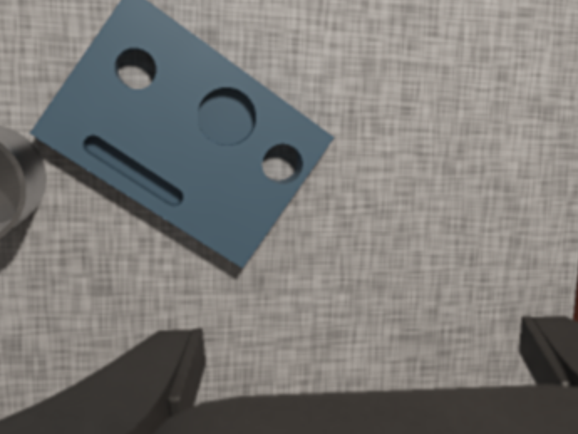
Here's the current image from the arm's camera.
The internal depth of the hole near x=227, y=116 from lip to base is 1.4 centimetres.
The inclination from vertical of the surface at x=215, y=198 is 90 degrees.
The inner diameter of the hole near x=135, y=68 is 2.6 centimetres.
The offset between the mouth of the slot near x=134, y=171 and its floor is 1.5 centimetres.
